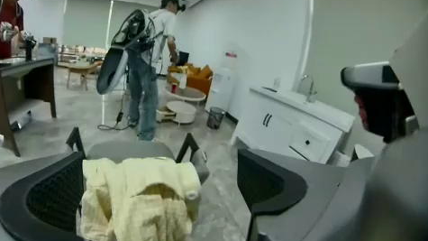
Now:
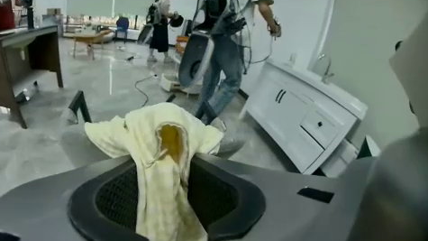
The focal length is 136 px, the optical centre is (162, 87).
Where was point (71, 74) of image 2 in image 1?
[64, 104]
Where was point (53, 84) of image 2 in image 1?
[47, 114]
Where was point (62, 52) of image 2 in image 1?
[56, 82]
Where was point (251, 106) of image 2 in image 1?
[241, 131]
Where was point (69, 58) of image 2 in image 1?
[63, 87]
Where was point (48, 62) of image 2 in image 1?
[42, 93]
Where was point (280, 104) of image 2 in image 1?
[268, 127]
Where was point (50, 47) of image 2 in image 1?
[46, 77]
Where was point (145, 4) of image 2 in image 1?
hidden
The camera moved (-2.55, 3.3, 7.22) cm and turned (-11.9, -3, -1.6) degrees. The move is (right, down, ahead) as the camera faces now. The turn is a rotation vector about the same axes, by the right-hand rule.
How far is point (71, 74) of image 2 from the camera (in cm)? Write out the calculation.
Same point in image 1: (64, 104)
Lens distortion: too large to triangulate
Depth ~ 174.8 cm
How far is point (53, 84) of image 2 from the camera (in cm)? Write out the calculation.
Same point in image 1: (47, 114)
Lens distortion: too large to triangulate
Depth ~ 145.5 cm
